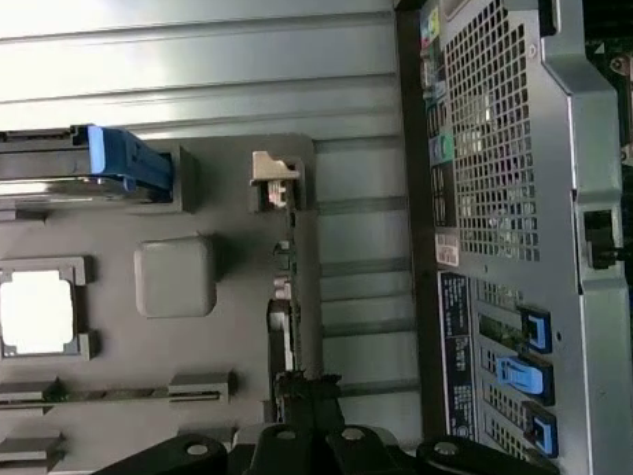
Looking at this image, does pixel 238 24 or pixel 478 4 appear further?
pixel 238 24

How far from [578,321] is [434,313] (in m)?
0.152

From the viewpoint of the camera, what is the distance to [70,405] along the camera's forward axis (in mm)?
307

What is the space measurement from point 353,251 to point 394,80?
11.2cm

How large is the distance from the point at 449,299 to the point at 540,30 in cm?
17.9

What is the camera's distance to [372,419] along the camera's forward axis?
0.351m

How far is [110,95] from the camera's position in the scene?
33.5 cm

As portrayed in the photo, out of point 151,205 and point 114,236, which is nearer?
point 151,205

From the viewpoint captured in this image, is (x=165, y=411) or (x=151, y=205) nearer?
(x=151, y=205)

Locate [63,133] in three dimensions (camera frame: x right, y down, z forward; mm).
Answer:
(-89, -36, 183)

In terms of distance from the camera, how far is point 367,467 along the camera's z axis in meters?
0.096

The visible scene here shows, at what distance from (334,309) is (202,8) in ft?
0.686

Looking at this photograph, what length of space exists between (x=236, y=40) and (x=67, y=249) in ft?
0.556

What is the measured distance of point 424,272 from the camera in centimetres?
33.8

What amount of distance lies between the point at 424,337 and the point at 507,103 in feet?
0.533

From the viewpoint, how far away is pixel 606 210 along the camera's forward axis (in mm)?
188

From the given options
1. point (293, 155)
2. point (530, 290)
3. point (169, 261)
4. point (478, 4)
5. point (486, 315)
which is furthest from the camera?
point (293, 155)

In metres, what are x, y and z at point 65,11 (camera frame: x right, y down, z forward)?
(-0.160, -0.144, 0.331)

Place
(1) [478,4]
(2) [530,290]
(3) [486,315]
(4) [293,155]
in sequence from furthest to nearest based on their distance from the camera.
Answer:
(4) [293,155], (3) [486,315], (1) [478,4], (2) [530,290]

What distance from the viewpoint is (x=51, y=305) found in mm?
313

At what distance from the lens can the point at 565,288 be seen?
0.196 m

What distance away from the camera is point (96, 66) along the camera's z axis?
334 millimetres

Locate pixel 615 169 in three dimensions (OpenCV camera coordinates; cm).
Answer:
(10.0, -2.3, 18.7)
